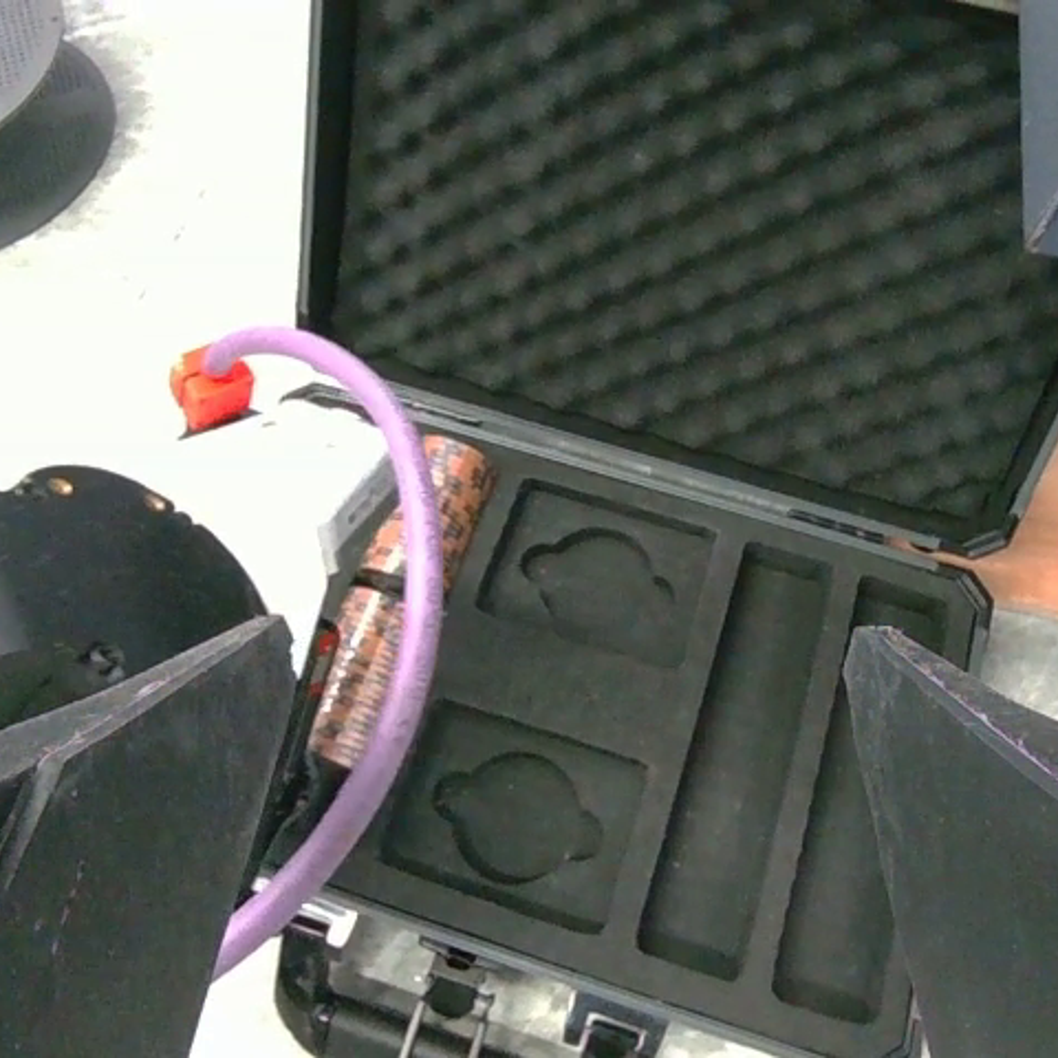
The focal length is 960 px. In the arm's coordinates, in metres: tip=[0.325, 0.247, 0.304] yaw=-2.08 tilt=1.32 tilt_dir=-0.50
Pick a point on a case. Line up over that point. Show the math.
Case: pixel (684, 281)
Going straight down, the gripper lands at: (599, 852)
Error right in the image ≈ 0.036 m
Error up in the image ≈ 0.218 m
Image right, in the arm's axes = (cos(yaw), sin(yaw)) = (cos(-2.08), sin(-2.08)) = (-0.487, -0.873)
Image up, in the arm's axes = (-sin(yaw), cos(yaw)) = (0.873, -0.487)
Move = error right × image right + error up × image up = 0.036 × (-0.487, -0.873) + 0.218 × (0.873, -0.487) = (0.173, -0.138) m
New position = tip + move = (0.325, 0.247) + (0.173, -0.138) = (0.498, 0.109) m
Distance to move = √(0.173² + (-0.138)²) = 0.221 m
Already lined up (within 0.02 m)? 0.221 ≥ 0.02, so no
